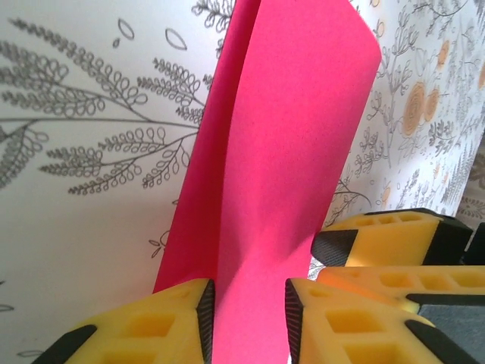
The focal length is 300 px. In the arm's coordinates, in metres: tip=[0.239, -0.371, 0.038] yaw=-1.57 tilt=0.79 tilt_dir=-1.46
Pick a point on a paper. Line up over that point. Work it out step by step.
Paper: at (288, 136)
Going straight down, the gripper lands at: (212, 264)
Gap right in the image ≈ 0.041 m
Gap up in the image ≈ 0.040 m
Image right, in the arm's axes = (cos(yaw), sin(yaw)) = (cos(-1.57), sin(-1.57)) = (0.001, -1.000)
Image up, in the arm's axes = (-sin(yaw), cos(yaw)) = (1.000, 0.001)
Move = gap right × image right + gap up × image up = 0.041 × (0.001, -1.000) + 0.040 × (1.000, 0.001) = (0.040, -0.041) m
Target = tip + move = (0.239, -0.371) + (0.040, -0.041) = (0.279, -0.412) m
Distance to move = √(0.040² + (-0.041)²) = 0.057 m
Lined up before the move (within 0.02 m)? 0.057 ≥ 0.02, so no
